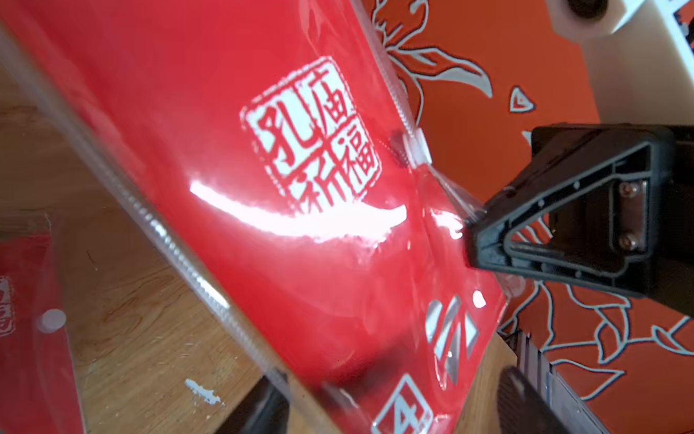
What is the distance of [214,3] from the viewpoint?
0.081 m

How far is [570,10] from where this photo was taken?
13.8 centimetres

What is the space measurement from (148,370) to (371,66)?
253 millimetres

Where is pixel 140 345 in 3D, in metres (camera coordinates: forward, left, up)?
(0.274, 0.142, -0.083)

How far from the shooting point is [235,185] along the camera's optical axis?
8.4cm

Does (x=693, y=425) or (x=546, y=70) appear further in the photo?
(x=693, y=425)

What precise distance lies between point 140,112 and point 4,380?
0.227m

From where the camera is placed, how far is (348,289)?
10.5 centimetres

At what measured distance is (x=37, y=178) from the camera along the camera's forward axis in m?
0.298

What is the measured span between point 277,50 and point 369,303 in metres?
0.073

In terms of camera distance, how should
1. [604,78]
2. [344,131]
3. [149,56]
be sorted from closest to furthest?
[149,56] < [344,131] < [604,78]

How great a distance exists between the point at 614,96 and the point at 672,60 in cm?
3.2

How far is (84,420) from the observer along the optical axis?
0.763ft

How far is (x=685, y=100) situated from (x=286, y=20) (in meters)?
0.166

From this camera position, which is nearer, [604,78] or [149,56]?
[149,56]

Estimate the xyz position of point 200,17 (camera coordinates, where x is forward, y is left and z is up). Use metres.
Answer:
(0.079, 0.032, 0.042)

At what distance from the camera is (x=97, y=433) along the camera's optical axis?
23.7cm

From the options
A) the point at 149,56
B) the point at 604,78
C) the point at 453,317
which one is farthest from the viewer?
the point at 604,78

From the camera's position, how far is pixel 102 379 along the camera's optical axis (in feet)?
0.826

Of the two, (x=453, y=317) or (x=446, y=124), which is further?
(x=446, y=124)

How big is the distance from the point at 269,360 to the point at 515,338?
625mm

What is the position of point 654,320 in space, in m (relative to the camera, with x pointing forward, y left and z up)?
(0.505, -0.483, -0.154)

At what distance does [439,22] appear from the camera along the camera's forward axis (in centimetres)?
52.8
